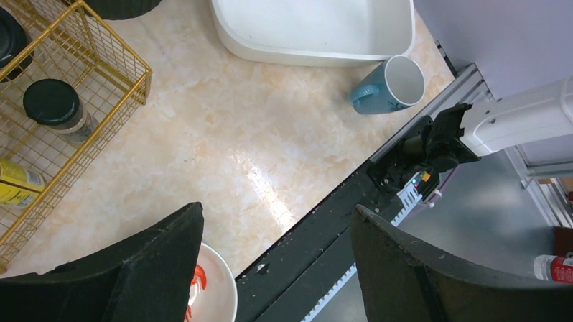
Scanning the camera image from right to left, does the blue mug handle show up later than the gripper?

no

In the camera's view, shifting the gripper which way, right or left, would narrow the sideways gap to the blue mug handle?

right

